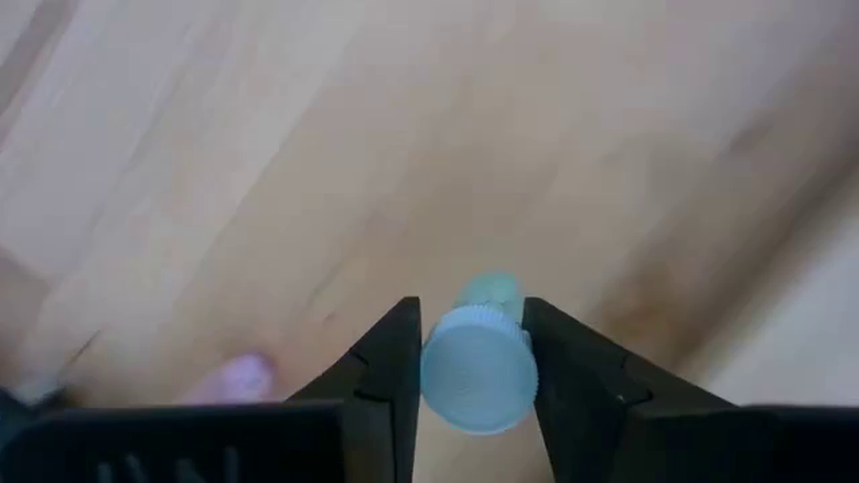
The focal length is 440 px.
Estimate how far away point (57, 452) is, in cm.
3.5
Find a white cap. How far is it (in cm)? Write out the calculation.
Pixel: (478, 366)
Edges: (479, 305), (479, 434)
Span in pixels = 434 − 305 = 129 px
True span ≈ 2.7 cm
Depth = focal length × true span / span in pixels = 440 × 2.7 / 129 = 9.2 cm
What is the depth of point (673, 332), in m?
0.18
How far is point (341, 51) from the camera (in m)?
0.17
